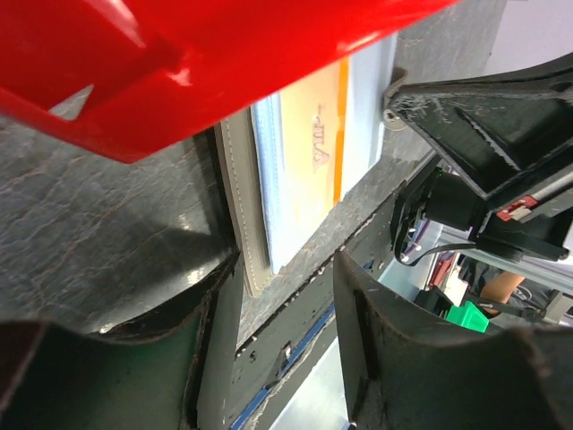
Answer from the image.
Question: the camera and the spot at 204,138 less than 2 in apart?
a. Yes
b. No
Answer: b

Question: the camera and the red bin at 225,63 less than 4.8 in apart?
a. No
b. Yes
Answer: b

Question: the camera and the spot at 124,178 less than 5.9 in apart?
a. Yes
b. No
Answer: a

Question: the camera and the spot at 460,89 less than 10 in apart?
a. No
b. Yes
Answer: b

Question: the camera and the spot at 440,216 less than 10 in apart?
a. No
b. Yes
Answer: a

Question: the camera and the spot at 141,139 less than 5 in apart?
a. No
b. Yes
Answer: b

